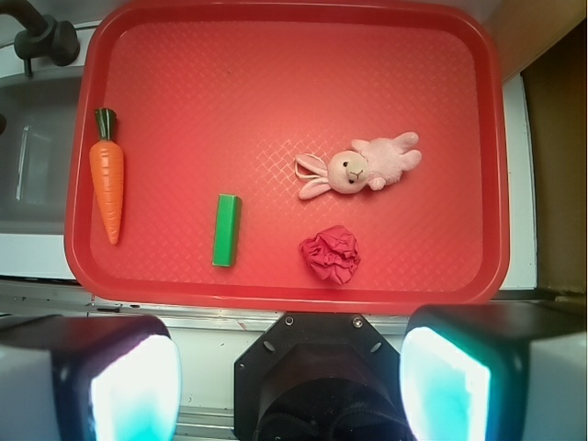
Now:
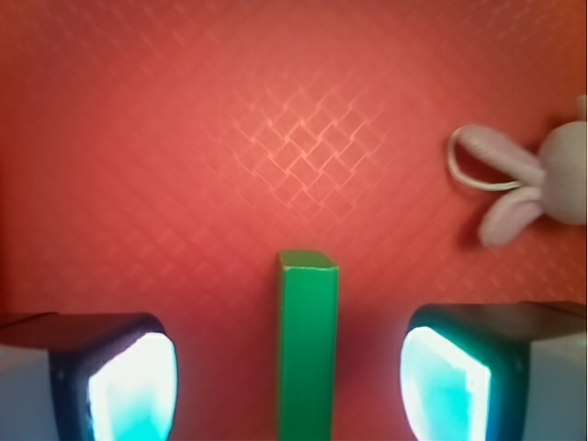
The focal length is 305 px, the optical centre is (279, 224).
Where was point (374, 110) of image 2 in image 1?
[262, 146]
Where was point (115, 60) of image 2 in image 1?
[164, 125]
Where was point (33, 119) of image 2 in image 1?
[131, 145]
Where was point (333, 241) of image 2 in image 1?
[242, 197]
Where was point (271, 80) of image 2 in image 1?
[222, 134]
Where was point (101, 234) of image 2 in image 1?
[153, 190]
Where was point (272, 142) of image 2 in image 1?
[220, 158]
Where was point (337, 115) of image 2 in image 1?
[247, 148]
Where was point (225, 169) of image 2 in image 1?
[202, 168]
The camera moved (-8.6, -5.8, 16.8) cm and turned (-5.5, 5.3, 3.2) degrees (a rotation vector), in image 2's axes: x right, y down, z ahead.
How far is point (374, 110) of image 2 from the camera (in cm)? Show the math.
In image 1: (262, 146)
Lens distortion: small
With the camera's turn undone = (262, 146) rotated by (5.5, -5.3, -3.2) degrees = (227, 115)
Parallax in x = 227 - 374 = -147 px
Pixels from centre = 227 - 279 = -52 px
Depth = (focal length · move right - pixels from centre · move ahead) / parallax = (305 · (-8.6) - (-52) · 16.8) / (-147) = (-2623 - (-873.6)) / (-147) = -1749.4 / (-147) = 11.9 cm
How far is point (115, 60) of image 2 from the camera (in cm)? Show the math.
In image 1: (164, 125)
Lens distortion: too large to triangulate
Depth ≈ 11.2 cm
